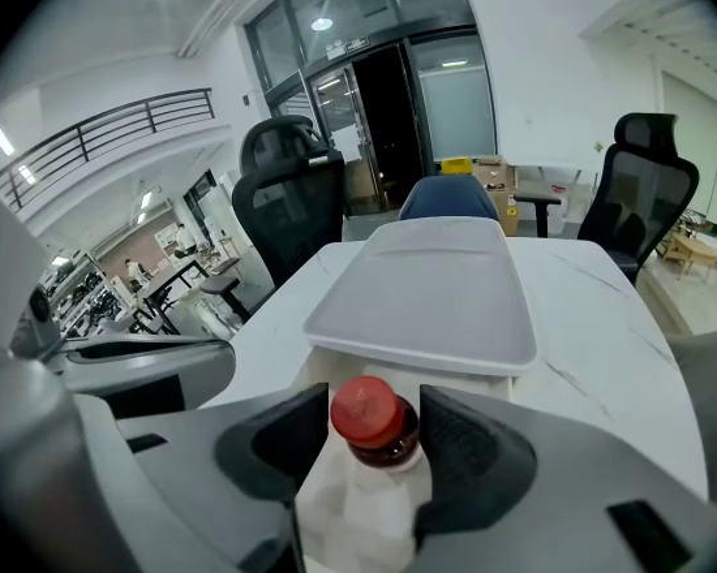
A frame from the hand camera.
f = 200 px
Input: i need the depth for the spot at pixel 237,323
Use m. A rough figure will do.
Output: 2.11
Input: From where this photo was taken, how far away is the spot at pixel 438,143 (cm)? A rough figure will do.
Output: 225
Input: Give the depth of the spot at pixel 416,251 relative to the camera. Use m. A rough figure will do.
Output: 0.23
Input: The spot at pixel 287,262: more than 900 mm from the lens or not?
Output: No
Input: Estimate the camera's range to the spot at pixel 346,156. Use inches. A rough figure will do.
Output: 116
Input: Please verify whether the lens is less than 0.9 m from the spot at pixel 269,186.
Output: Yes
